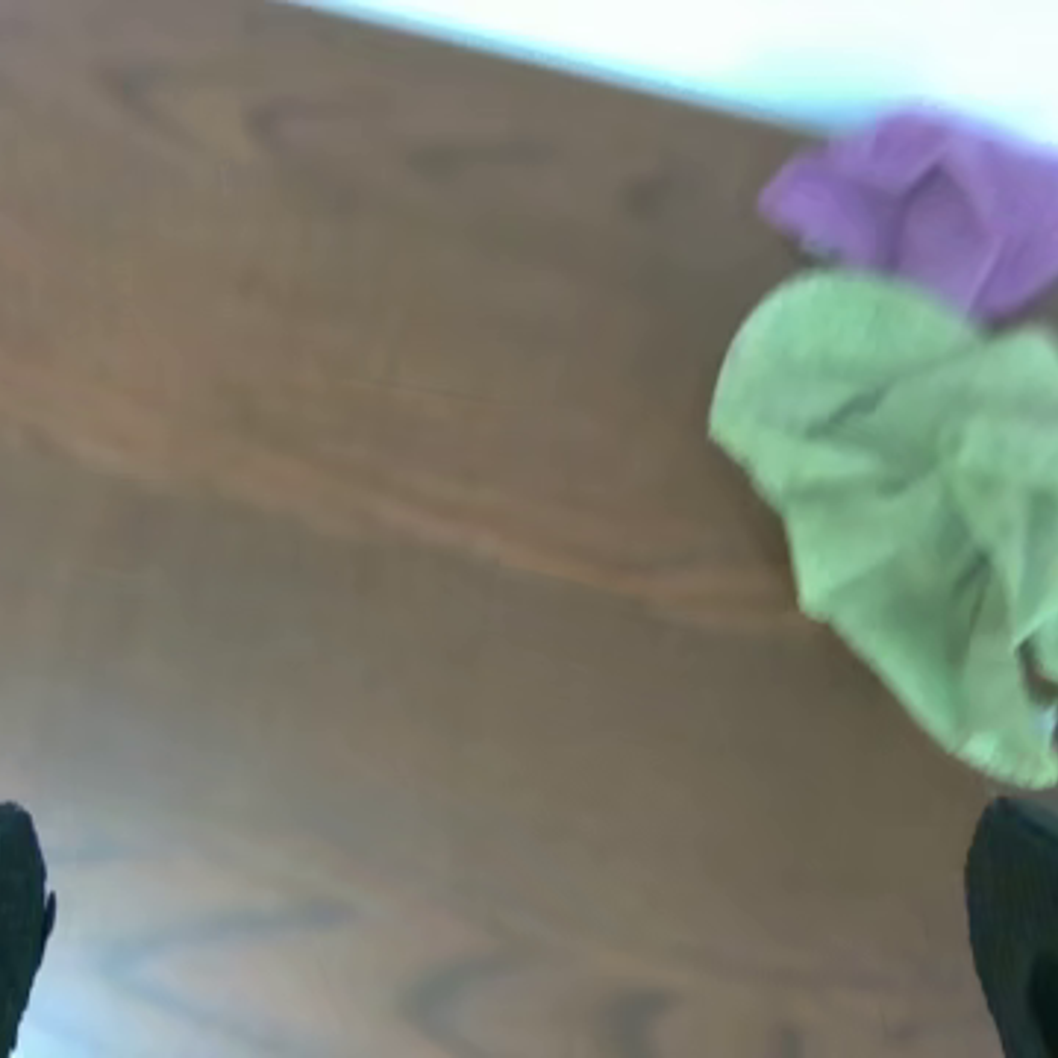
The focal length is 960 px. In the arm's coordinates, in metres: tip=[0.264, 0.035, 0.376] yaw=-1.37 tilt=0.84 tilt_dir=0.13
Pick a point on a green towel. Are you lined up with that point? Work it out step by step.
Green towel: pixel (1000, 542)
Where the gripper would land, going straight down: (424, 920)
Gap right in the image ≈ 0.270 m
Gap up in the image ≈ 0.170 m
Image right, in the arm's axes = (cos(yaw), sin(yaw)) = (cos(-1.37), sin(-1.37)) = (0.199, -0.980)
Image up, in the arm's axes = (-sin(yaw), cos(yaw)) = (0.980, 0.199)
Move = gap right * image right + gap up * image up = 0.270 * (0.199, -0.980) + 0.170 * (0.980, 0.199) = (0.220, -0.231) m
Target = tip + move = (0.264, 0.035) + (0.220, -0.231) = (0.484, -0.196) m
Distance to move = sqrt(0.220^2 + (-0.231)^2) = 0.319 m
Lined up (within 0.02 m)? 0.319 >= 0.02, so no
